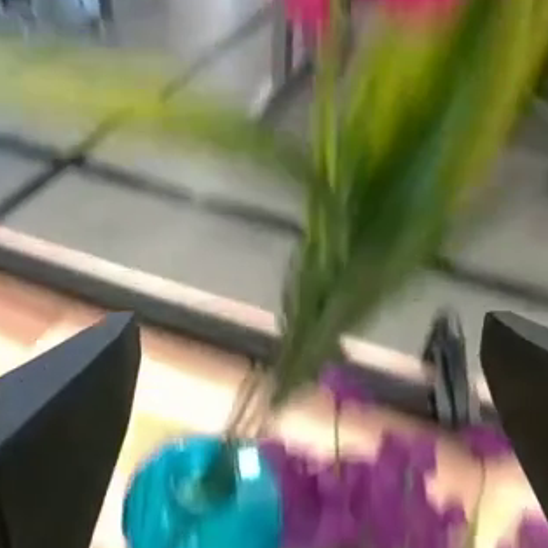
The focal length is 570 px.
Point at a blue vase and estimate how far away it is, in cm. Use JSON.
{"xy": [187, 526], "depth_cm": 20.2}
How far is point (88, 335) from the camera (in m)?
0.092
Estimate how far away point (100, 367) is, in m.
0.083
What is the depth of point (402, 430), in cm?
33.2
